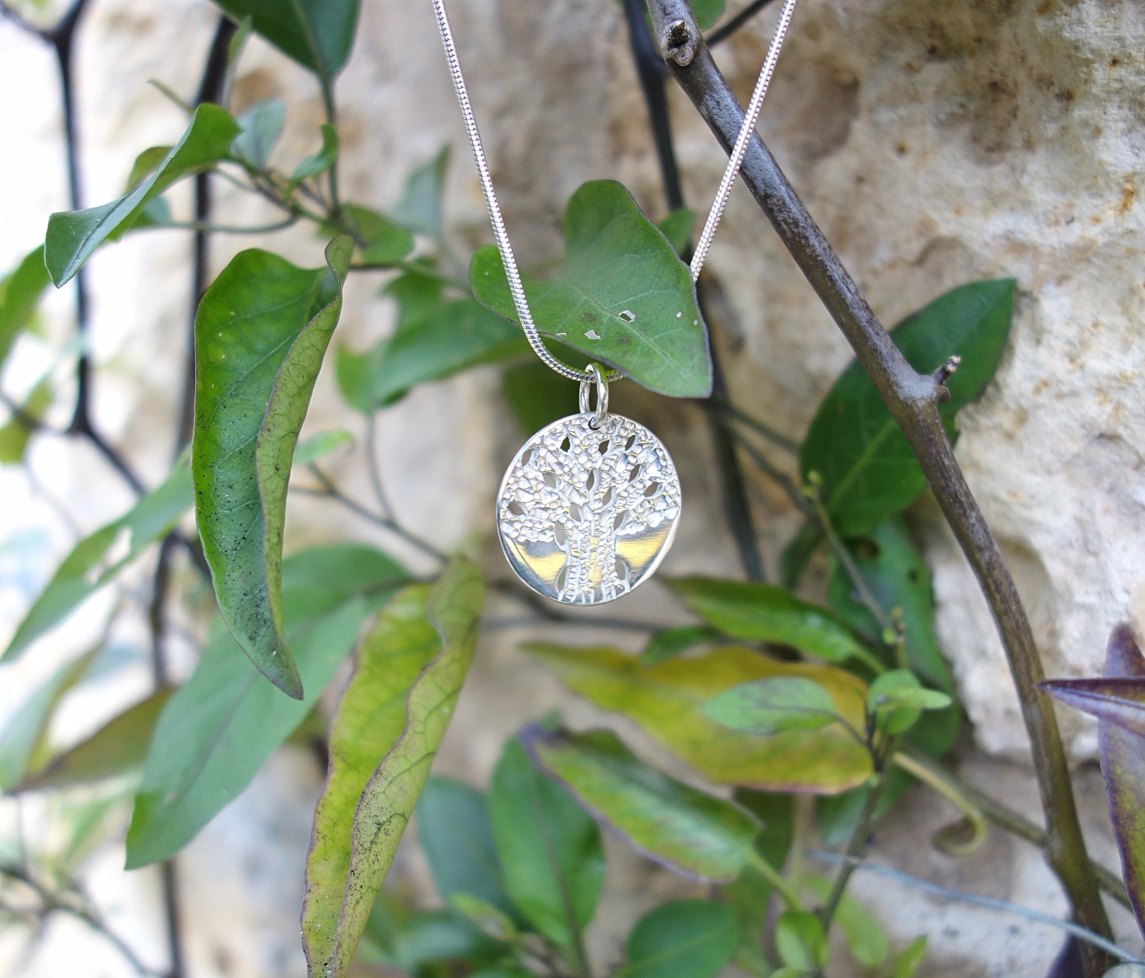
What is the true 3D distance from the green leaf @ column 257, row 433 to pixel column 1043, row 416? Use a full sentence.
The actual distance between the green leaf @ column 257, row 433 and pixel column 1043, row 416 is close to 87 millimetres.
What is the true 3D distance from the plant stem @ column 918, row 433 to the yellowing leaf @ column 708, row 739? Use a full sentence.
The actual distance between the plant stem @ column 918, row 433 and the yellowing leaf @ column 708, row 739 is close to 53 millimetres.
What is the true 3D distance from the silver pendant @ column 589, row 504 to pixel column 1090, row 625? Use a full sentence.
The actual distance between the silver pendant @ column 589, row 504 and pixel column 1090, row 625 is close to 60 millimetres.
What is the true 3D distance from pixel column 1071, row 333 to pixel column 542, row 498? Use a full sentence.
The actual distance between pixel column 1071, row 333 and pixel column 542, row 498 is close to 63 millimetres.
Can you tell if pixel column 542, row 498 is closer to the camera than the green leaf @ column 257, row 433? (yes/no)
No
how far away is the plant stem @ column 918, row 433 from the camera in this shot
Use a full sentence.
The distance from the camera to the plant stem @ column 918, row 433 is 109 millimetres.
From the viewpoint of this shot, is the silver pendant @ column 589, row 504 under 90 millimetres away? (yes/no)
No
